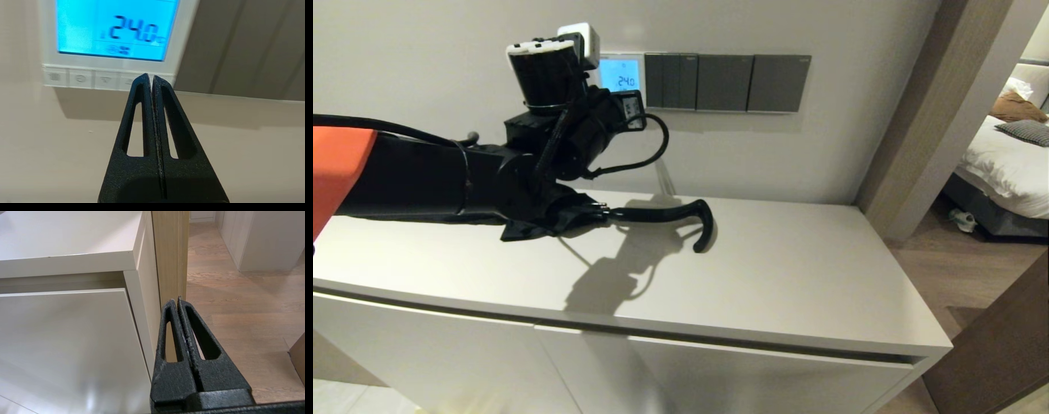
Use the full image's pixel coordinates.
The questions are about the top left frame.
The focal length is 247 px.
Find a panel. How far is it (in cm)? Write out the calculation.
Pixel: (119, 11)
Edges: (40, 21), (191, 21)
Apparent span = 191 - 40 = 151 px
Physical span ≈ 8.4 cm
Depth = focal length * physical span / apparent span = 247 * 8.4 / 151 = 13.7 cm
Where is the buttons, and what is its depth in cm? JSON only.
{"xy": [105, 81], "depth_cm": 15.9}
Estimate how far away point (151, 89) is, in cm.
11.5
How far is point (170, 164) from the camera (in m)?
0.080
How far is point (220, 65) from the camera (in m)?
0.162
